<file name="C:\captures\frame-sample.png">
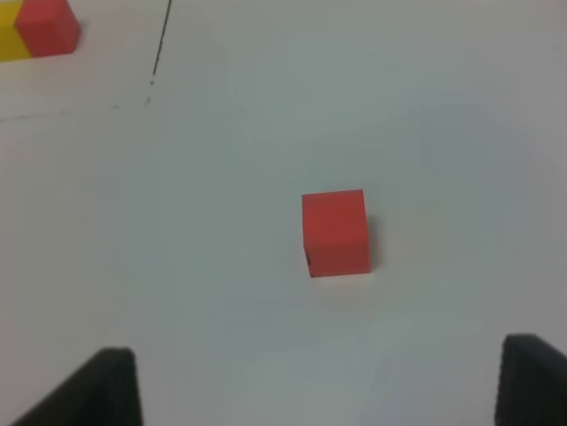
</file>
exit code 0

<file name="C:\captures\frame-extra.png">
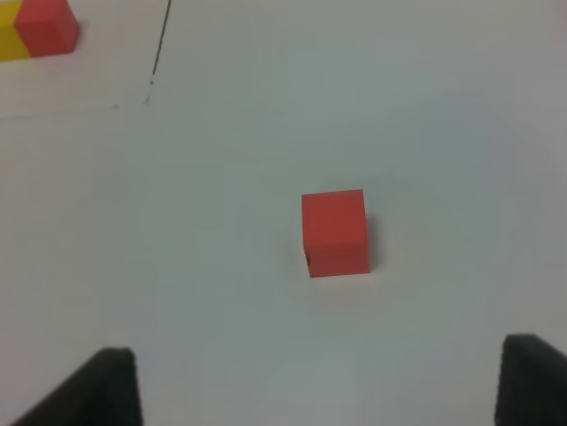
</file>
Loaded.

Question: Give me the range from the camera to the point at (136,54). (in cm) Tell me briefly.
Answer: The camera is 55.9 cm from the point at (136,54).

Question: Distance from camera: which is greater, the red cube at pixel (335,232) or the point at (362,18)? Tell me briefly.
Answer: That would be the point at (362,18).

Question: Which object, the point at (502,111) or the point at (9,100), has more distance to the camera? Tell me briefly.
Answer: The point at (9,100) lies farther out.

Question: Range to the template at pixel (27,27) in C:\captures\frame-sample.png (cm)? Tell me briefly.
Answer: 53.8 cm from the camera.

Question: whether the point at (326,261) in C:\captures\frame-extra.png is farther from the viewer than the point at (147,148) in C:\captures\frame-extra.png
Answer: nope

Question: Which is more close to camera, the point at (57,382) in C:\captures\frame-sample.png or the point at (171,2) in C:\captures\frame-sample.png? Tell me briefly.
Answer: The point at (57,382) in C:\captures\frame-sample.png, I think.

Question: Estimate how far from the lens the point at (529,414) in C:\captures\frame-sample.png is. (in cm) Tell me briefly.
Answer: It's about 10.4 cm away.

